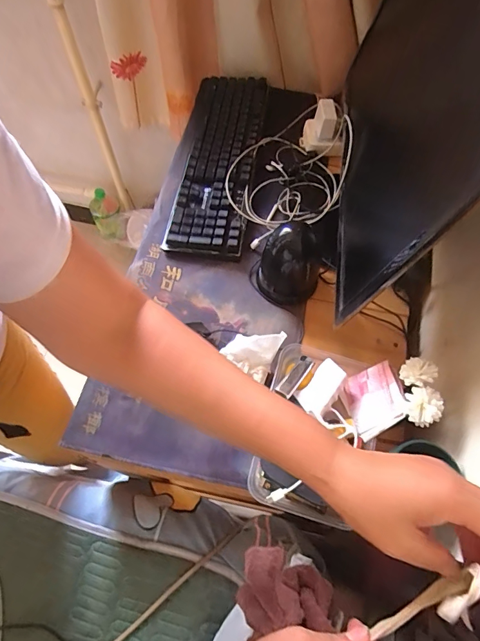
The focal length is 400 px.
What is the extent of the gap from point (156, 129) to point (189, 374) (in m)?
0.931

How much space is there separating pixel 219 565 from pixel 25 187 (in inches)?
23.72

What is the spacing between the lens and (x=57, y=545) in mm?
636

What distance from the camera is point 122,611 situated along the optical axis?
0.598 meters

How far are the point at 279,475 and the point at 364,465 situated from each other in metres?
0.193

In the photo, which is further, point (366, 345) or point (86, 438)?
point (366, 345)

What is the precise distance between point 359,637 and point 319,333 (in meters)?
0.389

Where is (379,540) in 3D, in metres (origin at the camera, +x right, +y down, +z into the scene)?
(0.097, 0.153, 0.282)

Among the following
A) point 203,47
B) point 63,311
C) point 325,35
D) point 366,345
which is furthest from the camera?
point 203,47

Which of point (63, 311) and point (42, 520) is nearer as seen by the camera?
point (63, 311)

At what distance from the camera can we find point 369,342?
61.4 centimetres

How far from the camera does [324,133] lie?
28.54 inches

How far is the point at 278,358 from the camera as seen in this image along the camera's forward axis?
1.862 feet

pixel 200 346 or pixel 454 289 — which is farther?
pixel 454 289

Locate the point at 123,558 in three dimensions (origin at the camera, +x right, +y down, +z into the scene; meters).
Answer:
(-0.182, 0.370, 0.626)

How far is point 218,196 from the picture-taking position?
26.81 inches

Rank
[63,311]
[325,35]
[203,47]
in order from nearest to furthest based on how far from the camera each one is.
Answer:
[63,311], [325,35], [203,47]

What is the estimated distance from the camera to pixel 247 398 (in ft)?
1.050

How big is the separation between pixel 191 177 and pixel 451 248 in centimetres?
43.7

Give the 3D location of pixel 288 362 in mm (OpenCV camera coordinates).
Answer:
(69, 59, 567)

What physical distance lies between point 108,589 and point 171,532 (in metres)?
0.118

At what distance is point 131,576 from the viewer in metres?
0.616

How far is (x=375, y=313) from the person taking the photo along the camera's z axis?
623 mm
